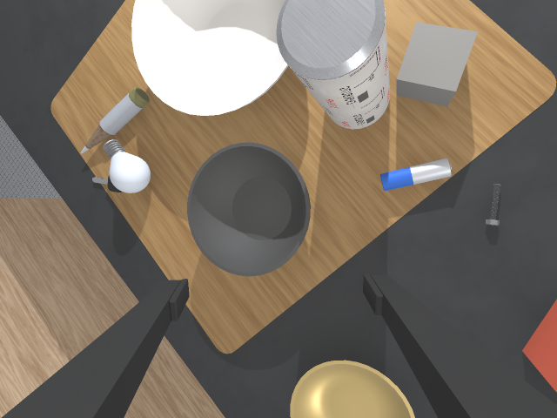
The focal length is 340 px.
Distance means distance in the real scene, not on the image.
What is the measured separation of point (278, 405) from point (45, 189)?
154.1cm

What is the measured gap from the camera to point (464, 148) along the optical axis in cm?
26.3

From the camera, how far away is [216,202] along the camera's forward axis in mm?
318

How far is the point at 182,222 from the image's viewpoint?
34.8cm

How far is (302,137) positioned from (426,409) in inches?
9.80

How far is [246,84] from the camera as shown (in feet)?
1.03

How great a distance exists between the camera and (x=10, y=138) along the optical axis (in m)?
1.53

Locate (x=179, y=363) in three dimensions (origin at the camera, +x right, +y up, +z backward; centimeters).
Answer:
(-22.8, -35.6, -78.9)

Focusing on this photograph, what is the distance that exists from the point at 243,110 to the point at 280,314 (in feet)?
0.64

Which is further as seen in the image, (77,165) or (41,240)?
(41,240)

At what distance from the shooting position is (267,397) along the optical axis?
0.32 metres

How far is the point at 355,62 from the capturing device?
0.525 feet

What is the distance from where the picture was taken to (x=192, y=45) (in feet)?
1.09

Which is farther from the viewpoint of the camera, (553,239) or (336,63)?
(553,239)

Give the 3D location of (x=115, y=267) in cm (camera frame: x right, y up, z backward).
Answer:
(-18.1, -6.5, -37.9)

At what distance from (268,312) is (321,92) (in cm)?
20.9

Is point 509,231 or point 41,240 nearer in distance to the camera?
point 509,231

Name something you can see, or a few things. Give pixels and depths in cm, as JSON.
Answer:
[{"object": "bolt", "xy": [494, 206], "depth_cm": 25.4}, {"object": "bowl", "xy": [248, 209], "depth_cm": 31.9}, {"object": "battery", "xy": [416, 174], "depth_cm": 26.2}, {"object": "bulb", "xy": [126, 169], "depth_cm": 32.6}, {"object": "cube", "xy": [434, 63], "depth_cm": 23.3}, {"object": "can", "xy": [338, 56], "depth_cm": 16.0}]
